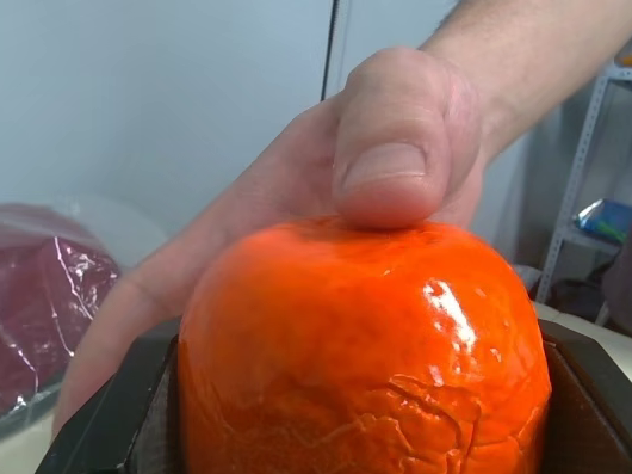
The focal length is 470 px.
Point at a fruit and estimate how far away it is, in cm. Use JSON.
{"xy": [363, 370], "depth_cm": 6.1}
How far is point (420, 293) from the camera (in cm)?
6.5
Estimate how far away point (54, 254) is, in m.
0.374
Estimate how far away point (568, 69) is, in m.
0.214
